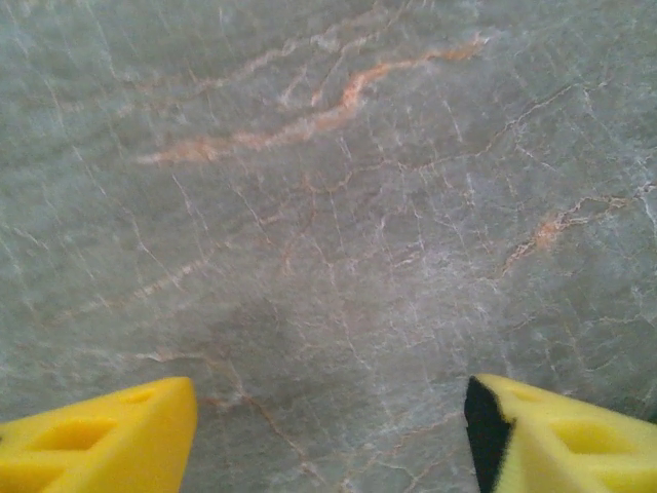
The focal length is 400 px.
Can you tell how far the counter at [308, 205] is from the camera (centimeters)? 17.4cm
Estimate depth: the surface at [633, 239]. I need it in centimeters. 19.8cm
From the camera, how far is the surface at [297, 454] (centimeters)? 15.3cm
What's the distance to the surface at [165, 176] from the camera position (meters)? 0.166m
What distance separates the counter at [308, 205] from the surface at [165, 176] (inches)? 2.4in
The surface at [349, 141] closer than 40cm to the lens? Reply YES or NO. YES
